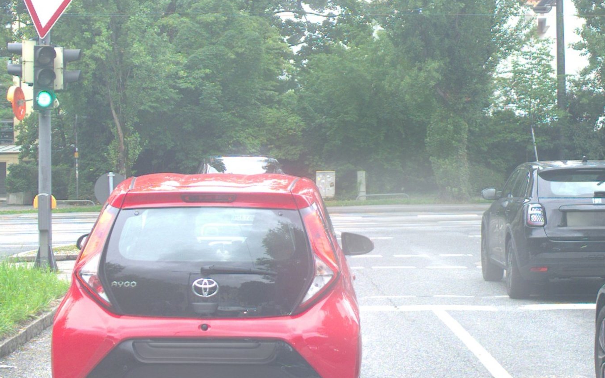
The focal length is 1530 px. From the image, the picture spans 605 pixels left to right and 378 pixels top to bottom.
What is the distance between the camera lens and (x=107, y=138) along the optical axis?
58.2 meters

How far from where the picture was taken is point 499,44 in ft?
166

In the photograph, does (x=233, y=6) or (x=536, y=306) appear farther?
(x=233, y=6)

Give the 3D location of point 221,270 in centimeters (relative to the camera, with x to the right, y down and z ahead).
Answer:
(-45, 44, 841)

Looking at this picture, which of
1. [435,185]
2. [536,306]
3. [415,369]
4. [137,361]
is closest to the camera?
[137,361]

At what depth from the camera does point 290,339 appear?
7.50 m

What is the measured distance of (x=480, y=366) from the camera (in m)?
11.5

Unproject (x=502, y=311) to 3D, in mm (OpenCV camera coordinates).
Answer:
(2057, 1251, 15700)

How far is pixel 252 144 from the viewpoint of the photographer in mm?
57990

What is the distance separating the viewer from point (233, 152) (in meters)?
57.8

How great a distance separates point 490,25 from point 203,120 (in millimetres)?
12536

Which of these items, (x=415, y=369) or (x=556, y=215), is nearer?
(x=415, y=369)

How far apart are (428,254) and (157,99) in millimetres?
32701

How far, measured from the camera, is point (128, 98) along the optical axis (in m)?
51.6

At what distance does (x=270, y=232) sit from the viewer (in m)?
7.58

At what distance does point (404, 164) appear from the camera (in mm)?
58447

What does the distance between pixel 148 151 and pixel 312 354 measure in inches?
1783

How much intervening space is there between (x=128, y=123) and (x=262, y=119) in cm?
517

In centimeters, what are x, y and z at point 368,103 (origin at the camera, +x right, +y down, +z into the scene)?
(251, -322, 5825)

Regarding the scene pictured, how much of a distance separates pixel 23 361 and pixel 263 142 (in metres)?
46.6

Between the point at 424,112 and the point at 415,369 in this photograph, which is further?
the point at 424,112

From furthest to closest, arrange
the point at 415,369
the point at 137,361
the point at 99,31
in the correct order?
the point at 99,31, the point at 415,369, the point at 137,361

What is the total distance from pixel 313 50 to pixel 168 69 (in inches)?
905
